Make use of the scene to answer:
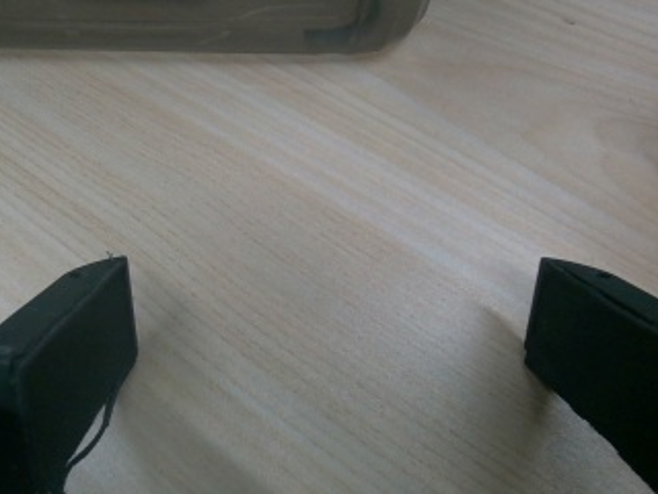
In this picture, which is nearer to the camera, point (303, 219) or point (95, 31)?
point (303, 219)

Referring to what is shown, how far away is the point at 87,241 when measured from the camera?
0.353ft

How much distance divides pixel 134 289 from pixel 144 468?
0.04 metres

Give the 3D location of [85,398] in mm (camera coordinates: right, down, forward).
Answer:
(-37, 23, 64)

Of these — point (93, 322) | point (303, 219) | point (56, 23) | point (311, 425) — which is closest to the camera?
point (93, 322)

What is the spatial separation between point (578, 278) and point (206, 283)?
7.6 centimetres

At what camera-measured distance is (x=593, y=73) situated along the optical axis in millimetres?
149

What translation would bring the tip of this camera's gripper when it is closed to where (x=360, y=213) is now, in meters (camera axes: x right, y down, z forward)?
(0.009, -0.015, 0.005)

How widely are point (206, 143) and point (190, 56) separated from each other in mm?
37

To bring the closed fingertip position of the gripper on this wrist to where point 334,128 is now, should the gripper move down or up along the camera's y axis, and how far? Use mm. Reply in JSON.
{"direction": "up", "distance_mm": 41}

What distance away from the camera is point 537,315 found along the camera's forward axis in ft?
0.29

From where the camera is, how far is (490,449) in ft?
0.31

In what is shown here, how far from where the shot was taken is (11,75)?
0.13 meters

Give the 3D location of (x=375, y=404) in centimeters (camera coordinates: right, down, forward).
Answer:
(1.0, 3.3, 9.5)

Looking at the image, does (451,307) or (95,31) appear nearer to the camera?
(451,307)

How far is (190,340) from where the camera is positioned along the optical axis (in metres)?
0.10

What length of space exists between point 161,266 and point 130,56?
0.255 ft

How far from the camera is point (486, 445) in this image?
9.4 centimetres

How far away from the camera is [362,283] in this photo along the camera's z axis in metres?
0.11

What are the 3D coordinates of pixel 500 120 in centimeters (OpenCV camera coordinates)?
(5.0, -3.7, 13.6)

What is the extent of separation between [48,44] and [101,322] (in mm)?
119

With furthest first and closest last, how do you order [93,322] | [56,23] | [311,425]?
[56,23]
[311,425]
[93,322]

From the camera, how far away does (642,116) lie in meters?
0.14

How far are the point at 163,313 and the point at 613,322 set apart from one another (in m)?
0.09

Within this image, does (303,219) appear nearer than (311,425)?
No

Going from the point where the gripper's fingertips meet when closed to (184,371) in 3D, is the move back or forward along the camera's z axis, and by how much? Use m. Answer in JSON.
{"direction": "back", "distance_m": 0.018}

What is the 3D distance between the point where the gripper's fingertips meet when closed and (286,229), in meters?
0.01
